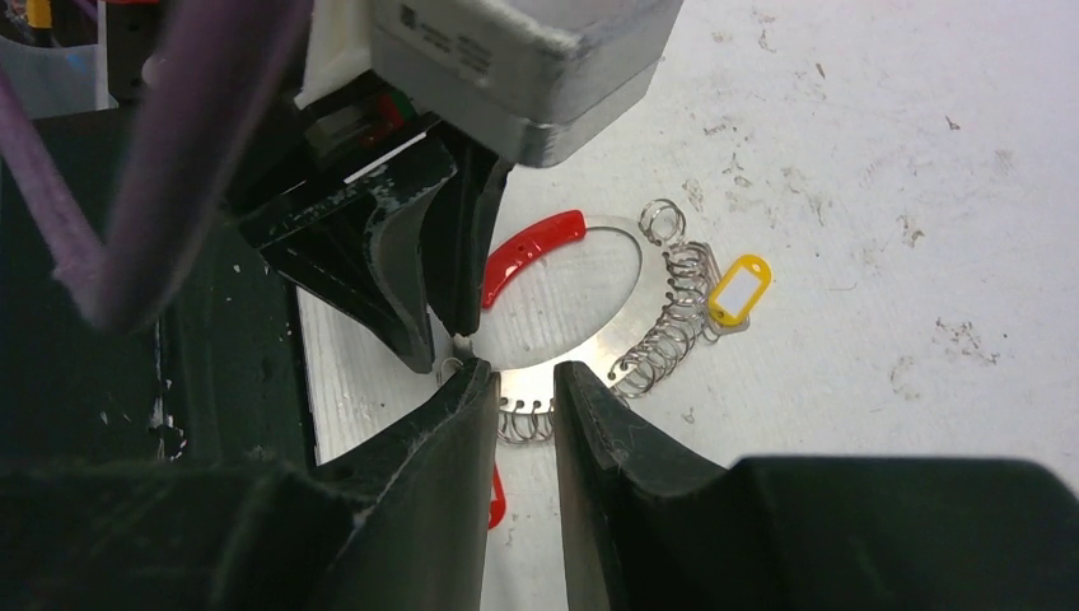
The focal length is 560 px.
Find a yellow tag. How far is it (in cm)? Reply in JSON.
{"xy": [747, 279], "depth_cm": 30.4}
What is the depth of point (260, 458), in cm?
25.1
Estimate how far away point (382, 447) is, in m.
0.086
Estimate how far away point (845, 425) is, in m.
0.282
